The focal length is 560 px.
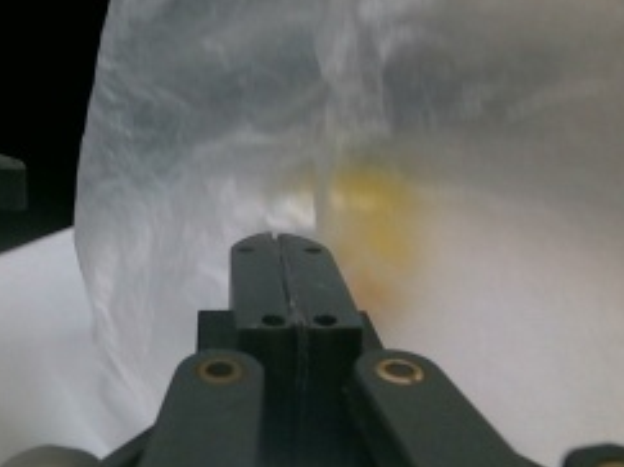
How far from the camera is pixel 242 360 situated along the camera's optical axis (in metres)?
0.073

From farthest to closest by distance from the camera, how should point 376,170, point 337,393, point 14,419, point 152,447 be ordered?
point 14,419
point 376,170
point 337,393
point 152,447

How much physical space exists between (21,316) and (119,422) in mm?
178

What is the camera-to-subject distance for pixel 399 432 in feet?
0.200

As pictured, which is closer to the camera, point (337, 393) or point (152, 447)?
point (152, 447)

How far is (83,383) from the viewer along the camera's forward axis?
381 mm

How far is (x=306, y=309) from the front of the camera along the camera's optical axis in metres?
0.085

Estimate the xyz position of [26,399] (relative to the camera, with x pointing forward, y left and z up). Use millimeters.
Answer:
(368, 202, -118)

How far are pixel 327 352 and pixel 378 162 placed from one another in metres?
0.080

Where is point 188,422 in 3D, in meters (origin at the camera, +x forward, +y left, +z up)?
(0.060, 0.014, -0.021)

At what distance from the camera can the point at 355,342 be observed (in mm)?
81

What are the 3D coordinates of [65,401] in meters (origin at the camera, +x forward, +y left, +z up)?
(0.364, 0.171, -0.117)

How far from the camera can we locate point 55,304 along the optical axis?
47.5 centimetres

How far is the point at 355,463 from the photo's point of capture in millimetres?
73

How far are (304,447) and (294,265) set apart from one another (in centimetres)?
3.1

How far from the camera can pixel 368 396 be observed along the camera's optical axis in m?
0.067

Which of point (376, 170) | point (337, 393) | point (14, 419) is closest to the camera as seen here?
point (337, 393)

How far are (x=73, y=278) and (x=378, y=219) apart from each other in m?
0.441

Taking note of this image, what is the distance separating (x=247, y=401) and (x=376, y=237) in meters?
0.093

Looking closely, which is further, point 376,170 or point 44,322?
point 44,322

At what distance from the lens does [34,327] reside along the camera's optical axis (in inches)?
17.52

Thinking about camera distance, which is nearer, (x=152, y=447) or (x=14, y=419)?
(x=152, y=447)

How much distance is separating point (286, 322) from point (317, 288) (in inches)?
0.43
